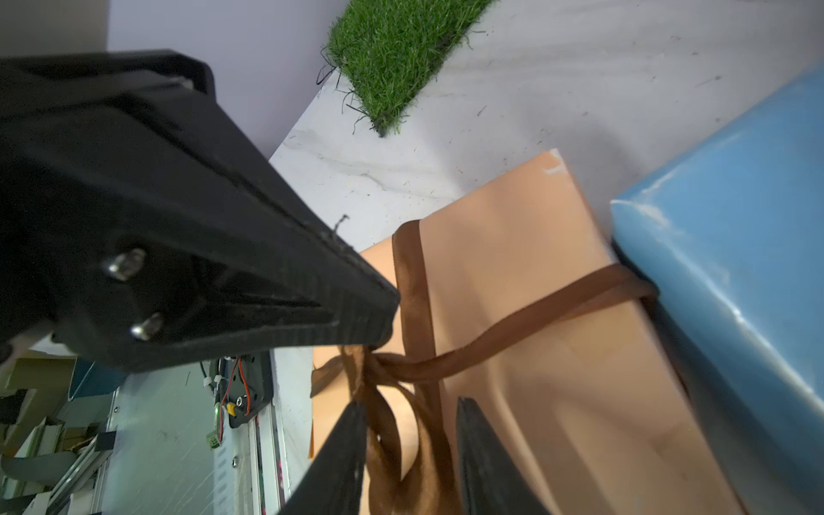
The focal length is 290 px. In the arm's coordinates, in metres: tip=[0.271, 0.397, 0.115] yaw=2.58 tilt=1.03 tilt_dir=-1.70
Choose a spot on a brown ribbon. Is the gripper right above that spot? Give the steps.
Brown ribbon: at (422, 492)
Spot straight below the gripper: (448, 412)
Gap right in the image ≈ -0.010 m
Gap up in the image ≈ -0.025 m
Image right, in the arm's axes = (cos(yaw), sin(yaw)) = (cos(2.58), sin(2.58)) = (-0.846, 0.533)
Image up, in the arm's axes = (-sin(yaw), cos(yaw)) = (-0.533, -0.846)
Move = gap right × image right + gap up × image up = -0.010 × (-0.846, 0.533) + (-0.025) × (-0.533, -0.846) = (0.022, 0.016) m
Goal = tip + move = (0.271, 0.397) + (0.022, 0.016) = (0.293, 0.413) m
Distance to move = √(0.022² + 0.016²) = 0.027 m
Lined up (within 0.02 m)? 0.027 ≥ 0.02, so no
